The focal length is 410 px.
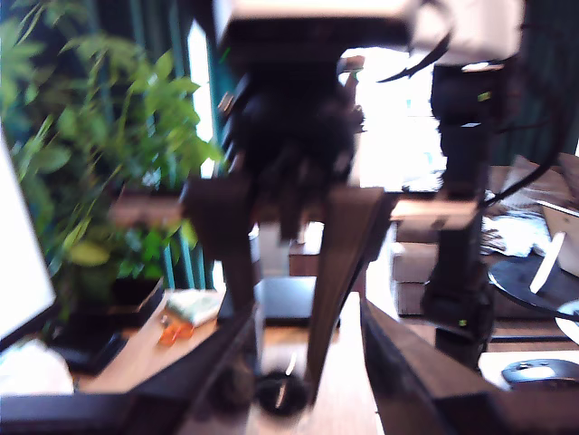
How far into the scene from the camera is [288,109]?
18.9 cm

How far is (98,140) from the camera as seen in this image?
729 millimetres

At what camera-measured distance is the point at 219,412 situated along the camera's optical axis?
3.55 inches

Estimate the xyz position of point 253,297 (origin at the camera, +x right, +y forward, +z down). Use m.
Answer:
(-0.018, 0.158, 0.028)

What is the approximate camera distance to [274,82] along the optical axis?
200 mm

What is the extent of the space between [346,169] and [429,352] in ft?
0.351

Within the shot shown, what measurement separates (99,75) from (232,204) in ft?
2.477

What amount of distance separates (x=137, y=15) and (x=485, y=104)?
98.5 centimetres

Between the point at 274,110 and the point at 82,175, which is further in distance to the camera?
the point at 82,175

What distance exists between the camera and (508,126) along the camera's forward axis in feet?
1.422

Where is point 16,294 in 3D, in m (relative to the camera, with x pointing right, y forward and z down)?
(-0.349, 0.507, 0.085)

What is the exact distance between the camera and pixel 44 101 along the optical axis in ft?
2.343

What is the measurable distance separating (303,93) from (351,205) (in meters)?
0.069

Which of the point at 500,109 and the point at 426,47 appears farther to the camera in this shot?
the point at 500,109

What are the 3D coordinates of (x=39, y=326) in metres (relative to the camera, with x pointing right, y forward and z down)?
(-0.339, 0.537, 0.132)

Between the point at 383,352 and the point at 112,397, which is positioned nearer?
the point at 112,397

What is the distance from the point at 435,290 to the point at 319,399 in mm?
209

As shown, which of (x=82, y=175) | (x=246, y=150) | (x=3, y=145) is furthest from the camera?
(x=82, y=175)

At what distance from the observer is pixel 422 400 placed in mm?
80

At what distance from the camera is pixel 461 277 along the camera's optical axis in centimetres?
49.7

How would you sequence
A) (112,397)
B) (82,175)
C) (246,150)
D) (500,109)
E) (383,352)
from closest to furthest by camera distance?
(112,397)
(383,352)
(246,150)
(500,109)
(82,175)

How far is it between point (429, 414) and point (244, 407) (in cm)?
5.2

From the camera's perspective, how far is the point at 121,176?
722 mm
